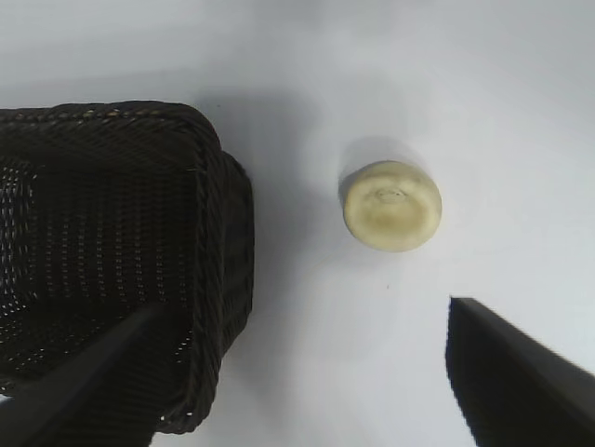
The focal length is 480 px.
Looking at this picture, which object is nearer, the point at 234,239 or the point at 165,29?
the point at 234,239

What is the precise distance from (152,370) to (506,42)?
0.305 metres

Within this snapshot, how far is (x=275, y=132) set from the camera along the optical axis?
1.188ft

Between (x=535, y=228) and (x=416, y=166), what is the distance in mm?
83

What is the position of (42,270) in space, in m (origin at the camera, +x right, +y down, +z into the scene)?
(-0.233, 0.052, 0.433)

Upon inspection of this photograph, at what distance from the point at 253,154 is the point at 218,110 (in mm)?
48

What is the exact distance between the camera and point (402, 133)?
331 mm

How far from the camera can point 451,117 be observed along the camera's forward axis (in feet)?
1.054

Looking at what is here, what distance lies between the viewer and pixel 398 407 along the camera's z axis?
0.319 meters

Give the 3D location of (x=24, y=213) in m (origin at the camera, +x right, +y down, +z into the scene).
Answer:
(-0.252, 0.000, 0.440)

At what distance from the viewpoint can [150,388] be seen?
0.105 metres

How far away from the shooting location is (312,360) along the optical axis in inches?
13.38

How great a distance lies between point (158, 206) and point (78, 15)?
199 mm

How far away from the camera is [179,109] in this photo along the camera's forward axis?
0.875 feet

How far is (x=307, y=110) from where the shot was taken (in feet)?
1.165

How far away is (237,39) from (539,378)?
353mm

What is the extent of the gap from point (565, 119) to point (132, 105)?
0.264 metres

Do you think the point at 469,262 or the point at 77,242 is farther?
the point at 77,242

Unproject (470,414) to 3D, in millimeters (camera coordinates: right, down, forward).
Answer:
(39, 46, 109)

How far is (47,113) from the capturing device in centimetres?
30.7

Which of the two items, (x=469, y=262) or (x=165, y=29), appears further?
(x=165, y=29)
